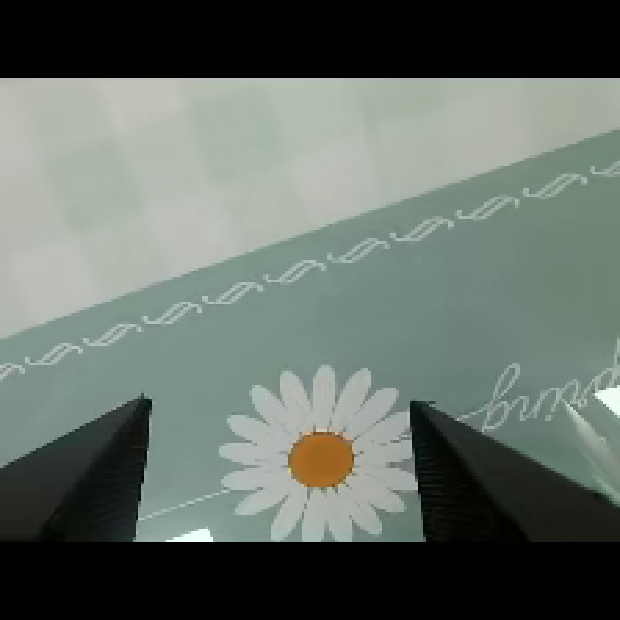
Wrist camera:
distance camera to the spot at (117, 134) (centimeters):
33.6
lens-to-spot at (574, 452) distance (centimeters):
39.6
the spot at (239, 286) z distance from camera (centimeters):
36.3
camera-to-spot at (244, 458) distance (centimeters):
39.5
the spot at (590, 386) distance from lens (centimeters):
38.3
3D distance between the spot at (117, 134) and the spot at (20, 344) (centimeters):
13.1
